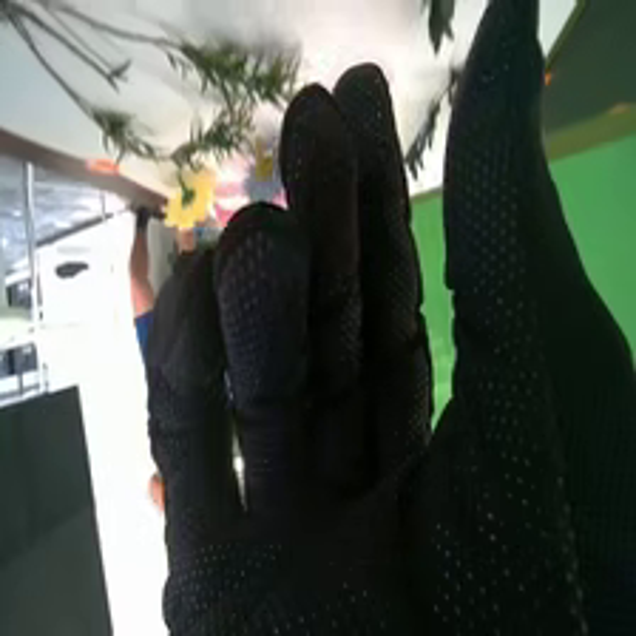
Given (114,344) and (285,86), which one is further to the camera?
(114,344)

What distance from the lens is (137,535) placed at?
8.950 ft

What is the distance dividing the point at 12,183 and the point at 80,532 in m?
1.963

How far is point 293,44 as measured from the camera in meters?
0.161

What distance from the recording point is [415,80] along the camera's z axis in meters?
0.212

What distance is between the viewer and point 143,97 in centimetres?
17.0

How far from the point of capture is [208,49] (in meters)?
0.153

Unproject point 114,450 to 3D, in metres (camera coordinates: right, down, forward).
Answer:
(-1.745, 0.639, 2.694)

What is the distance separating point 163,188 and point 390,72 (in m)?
0.189

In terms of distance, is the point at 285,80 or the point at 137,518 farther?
the point at 137,518

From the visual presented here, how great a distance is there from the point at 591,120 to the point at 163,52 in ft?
1.433

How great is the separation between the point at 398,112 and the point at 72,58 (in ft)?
0.649

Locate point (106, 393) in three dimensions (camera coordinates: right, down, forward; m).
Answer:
(-1.803, 0.366, 2.674)

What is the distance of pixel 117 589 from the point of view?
9.072 feet

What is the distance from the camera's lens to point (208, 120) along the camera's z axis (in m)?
0.197

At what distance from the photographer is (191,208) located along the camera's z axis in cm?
26.3

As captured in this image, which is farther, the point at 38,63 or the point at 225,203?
the point at 225,203

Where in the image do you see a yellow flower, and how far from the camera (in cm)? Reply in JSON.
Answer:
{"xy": [188, 200], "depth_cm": 26.0}
